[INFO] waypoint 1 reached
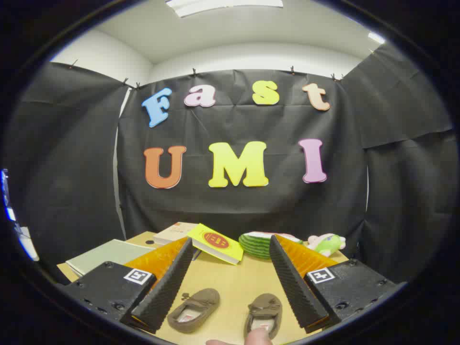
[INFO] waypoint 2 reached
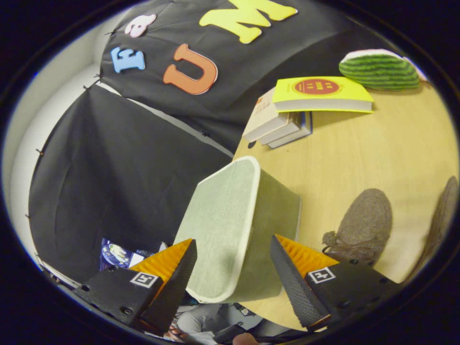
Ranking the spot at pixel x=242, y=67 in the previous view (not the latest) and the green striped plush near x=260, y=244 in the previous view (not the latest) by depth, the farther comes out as the spot at pixel x=242, y=67 in the previous view (not the latest).
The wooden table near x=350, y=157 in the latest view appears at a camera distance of 10.5 in.
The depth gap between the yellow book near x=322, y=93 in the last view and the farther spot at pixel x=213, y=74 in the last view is 13.2 in.
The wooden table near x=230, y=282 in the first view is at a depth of 16.1 in.
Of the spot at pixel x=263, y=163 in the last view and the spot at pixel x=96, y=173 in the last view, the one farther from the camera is the spot at pixel x=96, y=173 in the last view.
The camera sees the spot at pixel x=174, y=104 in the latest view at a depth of 36.0 in.
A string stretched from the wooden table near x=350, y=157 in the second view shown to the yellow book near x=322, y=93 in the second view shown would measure 7.9 in.
